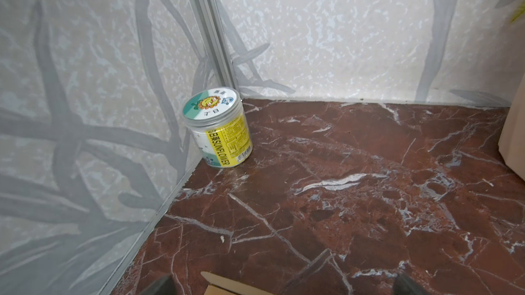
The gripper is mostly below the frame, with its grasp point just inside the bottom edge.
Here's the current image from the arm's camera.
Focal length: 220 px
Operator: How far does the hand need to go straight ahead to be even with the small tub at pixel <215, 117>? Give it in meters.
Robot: That'd be 0.213 meters.
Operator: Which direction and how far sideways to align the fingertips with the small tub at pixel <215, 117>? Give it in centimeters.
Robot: That's 8.6 centimeters left.
